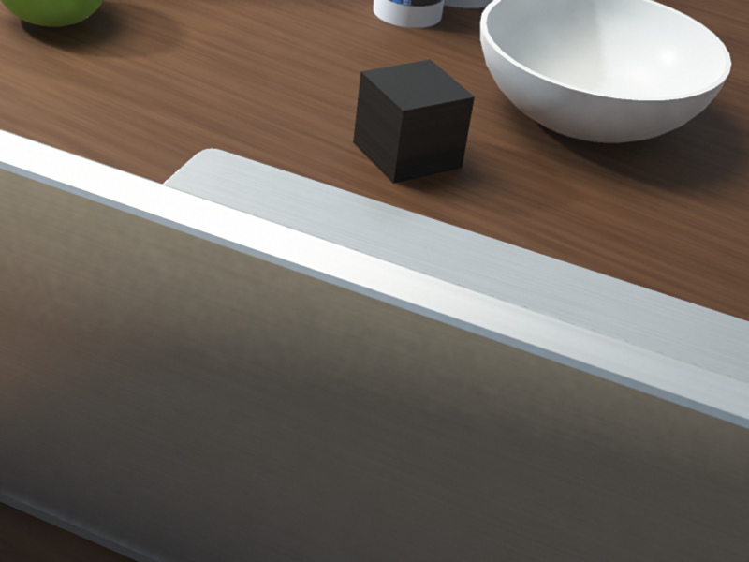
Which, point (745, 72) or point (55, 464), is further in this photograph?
point (745, 72)

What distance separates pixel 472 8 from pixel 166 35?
8.41 inches

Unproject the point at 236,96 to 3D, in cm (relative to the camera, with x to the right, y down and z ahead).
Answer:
(-7.9, -10.5, 66.9)

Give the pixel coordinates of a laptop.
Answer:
(345,380)

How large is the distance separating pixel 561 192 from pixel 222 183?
0.596ft

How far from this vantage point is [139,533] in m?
0.378

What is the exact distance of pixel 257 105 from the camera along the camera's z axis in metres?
0.664

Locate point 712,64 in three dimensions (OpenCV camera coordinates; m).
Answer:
(0.197, -0.126, 0.681)

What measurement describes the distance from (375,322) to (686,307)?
0.362m

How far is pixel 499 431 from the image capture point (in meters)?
0.215

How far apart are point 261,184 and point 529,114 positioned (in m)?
0.169

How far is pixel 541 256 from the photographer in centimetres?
55.5

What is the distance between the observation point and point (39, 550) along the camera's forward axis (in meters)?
0.404

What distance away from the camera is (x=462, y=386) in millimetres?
207

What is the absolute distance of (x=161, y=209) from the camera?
0.678 ft

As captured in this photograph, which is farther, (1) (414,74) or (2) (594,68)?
(2) (594,68)

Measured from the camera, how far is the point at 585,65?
0.728 metres
